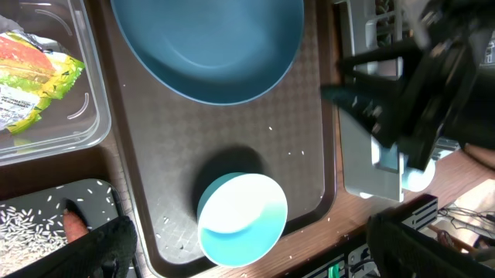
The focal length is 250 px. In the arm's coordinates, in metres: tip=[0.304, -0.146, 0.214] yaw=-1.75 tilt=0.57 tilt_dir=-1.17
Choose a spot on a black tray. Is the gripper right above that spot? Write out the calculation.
Black tray: at (182, 138)
Going straight down, the gripper lands at: (157, 142)
Offset right in the picture ≈ 0.029 m
Offset up in the picture ≈ 0.002 m
Picture right, in the arm's axes = (cos(yaw), sin(yaw)) = (cos(-1.75), sin(-1.75)) = (-0.178, -0.984)
Picture up, in the arm's axes = (-sin(yaw), cos(yaw)) = (0.984, -0.178)
Move = offset right * picture right + offset up * picture up = 0.029 * (-0.178, -0.984) + 0.002 * (0.984, -0.178) = (-0.003, -0.029) m
Goal = tip + move = (0.304, -0.146) + (-0.003, -0.029) = (0.301, -0.175) m
Length of the move = sqrt((-0.003)^2 + (-0.029)^2) = 0.029 m
Lined up (within 0.02 m)? 0.029 >= 0.02, so no
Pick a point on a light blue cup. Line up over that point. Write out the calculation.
Light blue cup: at (236, 245)
Going straight down, the gripper lands at: (157, 142)
Offset right in the picture ≈ 0.089 m
Offset up in the picture ≈ -0.143 m
Picture right, in the arm's axes = (cos(yaw), sin(yaw)) = (cos(-1.75), sin(-1.75)) = (-0.178, -0.984)
Picture up, in the arm's axes = (-sin(yaw), cos(yaw)) = (0.984, -0.178)
Move = offset right * picture right + offset up * picture up = 0.089 * (-0.178, -0.984) + (-0.143) * (0.984, -0.178) = (-0.157, -0.062) m
Goal = tip + move = (0.304, -0.146) + (-0.157, -0.062) = (0.147, -0.208) m
Length of the move = sqrt((-0.157)^2 + (-0.062)^2) = 0.169 m
Lined up to begin with (within 0.02 m)? 0.169 >= 0.02, so no
